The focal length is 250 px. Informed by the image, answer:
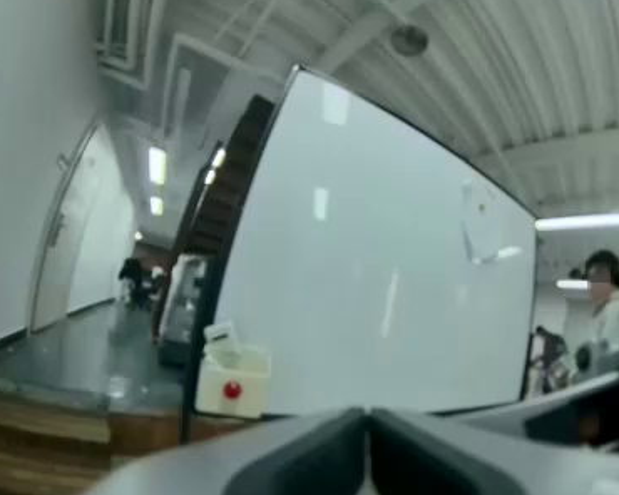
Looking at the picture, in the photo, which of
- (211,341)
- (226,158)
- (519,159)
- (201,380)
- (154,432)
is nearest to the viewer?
(201,380)

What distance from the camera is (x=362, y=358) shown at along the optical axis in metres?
0.56

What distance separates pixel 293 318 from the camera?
540mm

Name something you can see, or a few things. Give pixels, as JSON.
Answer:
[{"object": "wooden steps", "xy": [12, 442]}]

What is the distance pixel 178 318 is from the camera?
2.36 metres

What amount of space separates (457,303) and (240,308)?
0.62 meters

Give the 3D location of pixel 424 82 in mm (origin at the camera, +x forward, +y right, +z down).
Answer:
(1657, 802, -1299)

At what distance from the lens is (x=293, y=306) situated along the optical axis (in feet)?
1.79

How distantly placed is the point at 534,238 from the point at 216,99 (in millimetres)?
2683

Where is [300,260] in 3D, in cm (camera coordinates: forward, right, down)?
(56.7, -2.1, 2.8)

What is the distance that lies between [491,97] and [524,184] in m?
1.35

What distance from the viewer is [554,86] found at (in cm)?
112.5

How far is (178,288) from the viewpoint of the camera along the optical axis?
95.88 inches

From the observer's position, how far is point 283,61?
1.81m

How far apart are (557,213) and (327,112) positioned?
3.36 metres

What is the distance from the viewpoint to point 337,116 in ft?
2.18

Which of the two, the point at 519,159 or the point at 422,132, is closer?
the point at 422,132

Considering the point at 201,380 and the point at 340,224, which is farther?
the point at 340,224
